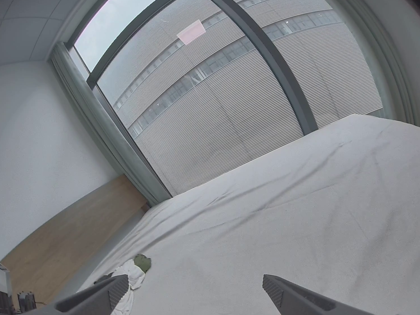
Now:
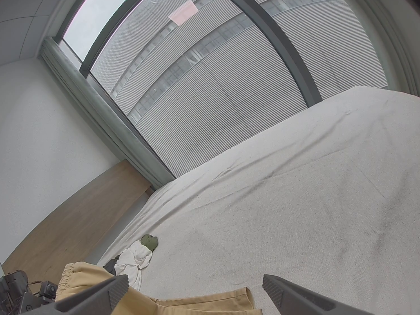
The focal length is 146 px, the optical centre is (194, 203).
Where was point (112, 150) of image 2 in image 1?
[111, 164]
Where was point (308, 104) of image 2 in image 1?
[304, 132]
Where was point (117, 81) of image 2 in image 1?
[122, 93]
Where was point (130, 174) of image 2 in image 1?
[127, 189]
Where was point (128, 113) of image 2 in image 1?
[130, 125]
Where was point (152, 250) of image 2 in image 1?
[145, 272]
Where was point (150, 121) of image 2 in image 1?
[151, 139]
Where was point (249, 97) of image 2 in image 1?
[248, 123]
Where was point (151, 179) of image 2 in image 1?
[147, 196]
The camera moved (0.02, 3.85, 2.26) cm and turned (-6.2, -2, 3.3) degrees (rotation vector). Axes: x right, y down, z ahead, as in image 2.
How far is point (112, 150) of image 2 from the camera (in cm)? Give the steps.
Same point in image 1: (111, 164)
Lens distortion: too large to triangulate
Estimated depth ≈ 134.8 cm
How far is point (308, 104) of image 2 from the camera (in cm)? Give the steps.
Same point in image 1: (304, 132)
Lens distortion: too large to triangulate
Estimated depth ≈ 74.6 cm
